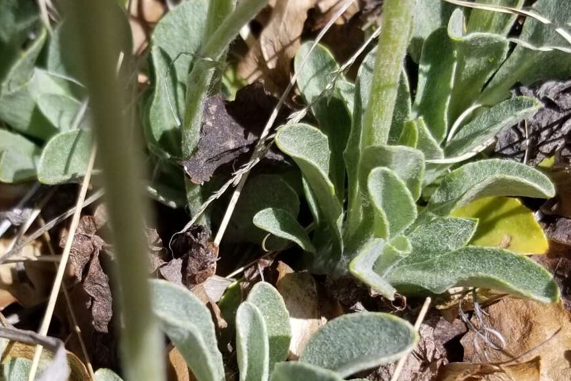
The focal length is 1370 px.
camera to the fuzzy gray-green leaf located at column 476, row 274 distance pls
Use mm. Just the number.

313

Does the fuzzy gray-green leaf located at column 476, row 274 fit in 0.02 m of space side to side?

Yes.

